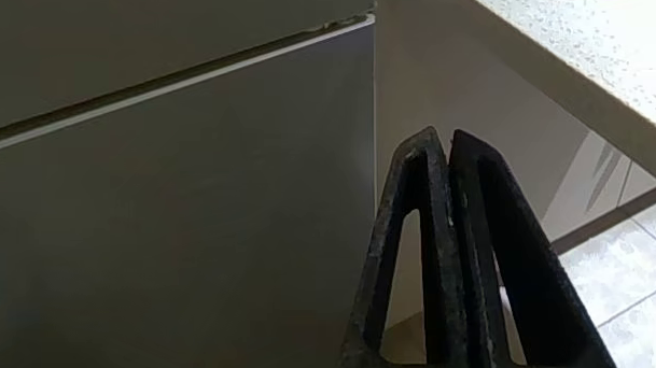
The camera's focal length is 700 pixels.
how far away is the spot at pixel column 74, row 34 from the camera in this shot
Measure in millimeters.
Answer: 572
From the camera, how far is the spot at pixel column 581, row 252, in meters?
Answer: 1.515
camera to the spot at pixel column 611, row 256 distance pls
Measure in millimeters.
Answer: 1500
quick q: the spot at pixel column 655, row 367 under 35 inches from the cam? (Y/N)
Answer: N.
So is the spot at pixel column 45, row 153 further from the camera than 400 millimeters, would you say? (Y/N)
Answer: Y.
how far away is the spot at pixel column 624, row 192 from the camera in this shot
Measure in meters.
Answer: 1.448
